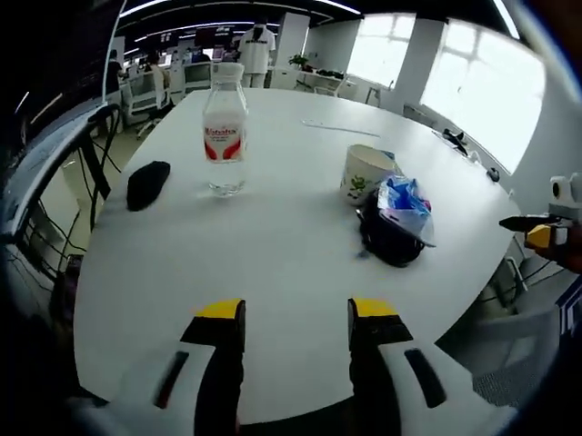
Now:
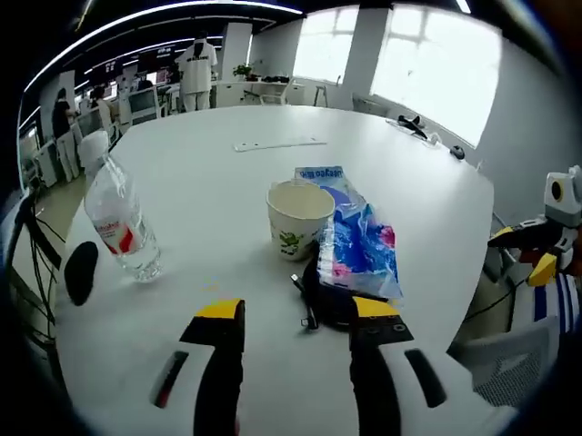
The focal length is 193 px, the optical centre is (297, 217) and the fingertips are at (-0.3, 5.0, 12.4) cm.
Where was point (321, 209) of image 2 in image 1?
[384, 164]
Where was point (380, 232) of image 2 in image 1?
[421, 201]
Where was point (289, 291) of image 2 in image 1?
[350, 225]
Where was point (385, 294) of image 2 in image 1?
[423, 236]
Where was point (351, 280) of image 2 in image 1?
[401, 217]
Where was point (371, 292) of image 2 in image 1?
[414, 231]
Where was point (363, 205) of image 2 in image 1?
[410, 179]
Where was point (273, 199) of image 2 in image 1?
[352, 149]
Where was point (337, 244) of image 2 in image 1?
[391, 198]
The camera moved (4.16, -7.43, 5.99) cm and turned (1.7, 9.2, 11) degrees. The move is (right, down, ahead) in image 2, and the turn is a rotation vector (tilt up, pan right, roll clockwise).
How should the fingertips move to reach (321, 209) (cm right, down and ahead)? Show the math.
In image 1: (384, 164)
Lens distortion: too large to triangulate
Depth ≈ 21.4 cm
Right of the camera = (x - centre x) · depth / focal length = (321 - 297) · 21.4 / 193 = 2.7 cm
Down from the camera = (y - centre y) · depth / focal length = (209 - 217) · 21.4 / 193 = -0.9 cm
From the fingertips = (right, down, depth) - fingertips = (2.7, -0.9, 21.4) - (-0.3, 5.0, 12.4) = (3.0, -5.9, 9.0) cm
Would closing now pinch that exact spot? no
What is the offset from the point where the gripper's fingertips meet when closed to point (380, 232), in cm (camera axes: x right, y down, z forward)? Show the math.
In image 1: (421, 201)
Lens distortion: too large to triangulate
Depth ≈ 26.4 cm
Right of the camera ≈ 12.2 cm
Down from the camera ≈ 2.2 cm
From the fingertips = (right, down, depth) - fingertips = (12.2, 2.2, 26.4) - (-0.3, 5.0, 12.4) = (12.5, -2.8, 14.0) cm
Would closing now pinch that exact spot? no
